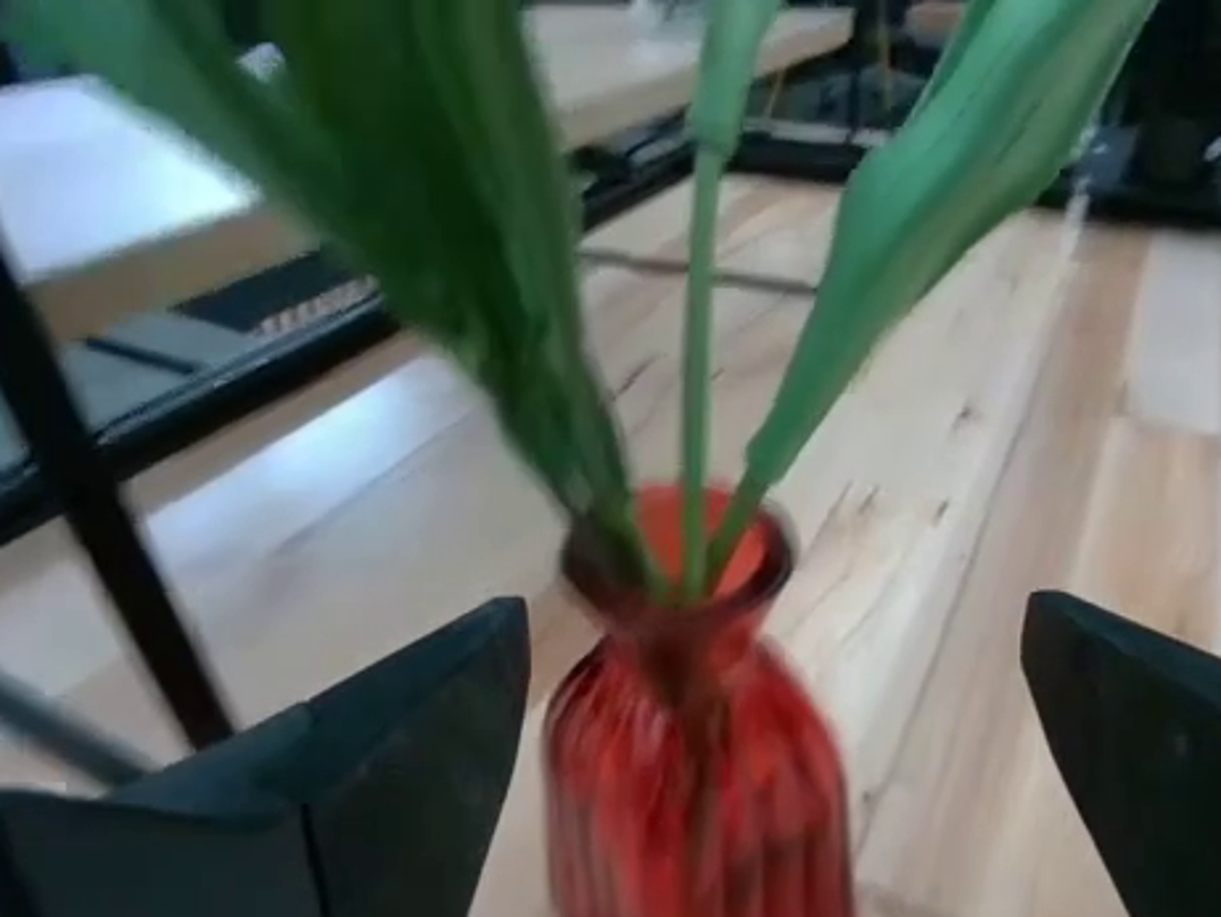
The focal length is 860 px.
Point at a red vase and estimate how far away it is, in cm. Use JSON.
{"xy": [696, 791], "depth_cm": 14.3}
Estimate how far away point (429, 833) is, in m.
0.077
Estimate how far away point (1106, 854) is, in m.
0.089
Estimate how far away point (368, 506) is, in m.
0.336
